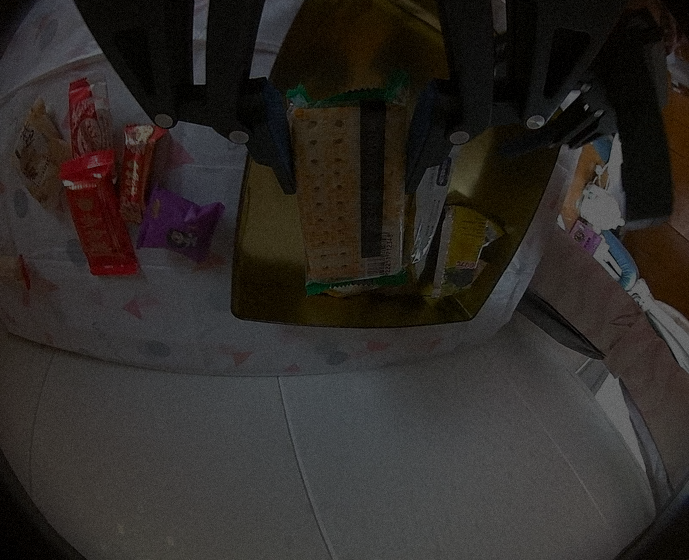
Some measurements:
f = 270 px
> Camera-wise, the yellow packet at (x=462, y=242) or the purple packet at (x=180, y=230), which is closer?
the purple packet
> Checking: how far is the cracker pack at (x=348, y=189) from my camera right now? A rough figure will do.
0.11 m
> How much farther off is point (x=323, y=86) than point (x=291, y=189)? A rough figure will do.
0.07 m
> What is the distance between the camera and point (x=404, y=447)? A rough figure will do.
0.28 m
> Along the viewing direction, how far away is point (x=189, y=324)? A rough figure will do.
0.25 m
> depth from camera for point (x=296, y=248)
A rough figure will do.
0.23 m
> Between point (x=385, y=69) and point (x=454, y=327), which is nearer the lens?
point (x=385, y=69)
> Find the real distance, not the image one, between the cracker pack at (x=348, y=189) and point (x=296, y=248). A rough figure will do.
0.14 m
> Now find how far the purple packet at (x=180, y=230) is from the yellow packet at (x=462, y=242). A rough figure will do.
0.26 m
